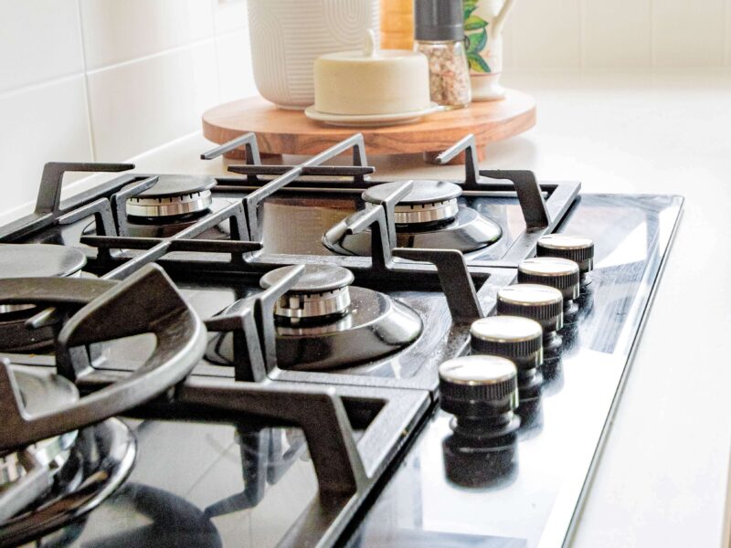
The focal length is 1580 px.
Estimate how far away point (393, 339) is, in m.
1.010
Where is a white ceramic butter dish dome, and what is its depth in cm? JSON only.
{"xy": [371, 81], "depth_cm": 153.7}
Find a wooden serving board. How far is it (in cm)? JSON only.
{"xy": [376, 139], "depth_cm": 153.8}
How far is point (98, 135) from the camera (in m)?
1.572
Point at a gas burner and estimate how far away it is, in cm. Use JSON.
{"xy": [328, 321], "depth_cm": 101.2}
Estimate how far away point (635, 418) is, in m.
0.950
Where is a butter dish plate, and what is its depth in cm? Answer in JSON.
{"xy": [368, 117], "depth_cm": 154.1}
